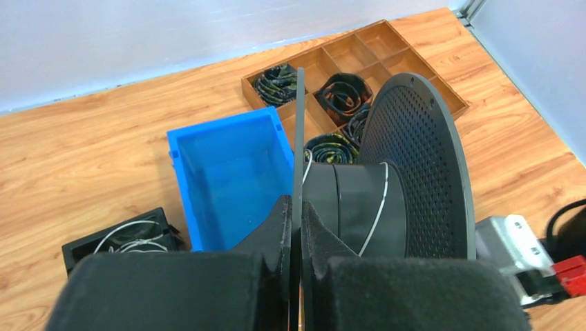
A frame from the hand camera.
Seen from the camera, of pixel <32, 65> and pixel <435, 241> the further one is pixel <32, 65>.
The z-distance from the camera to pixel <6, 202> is 17.3 in.
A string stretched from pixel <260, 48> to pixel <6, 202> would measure 19.7 in.
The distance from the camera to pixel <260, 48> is 24.4 in.
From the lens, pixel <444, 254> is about 4.9 in away.
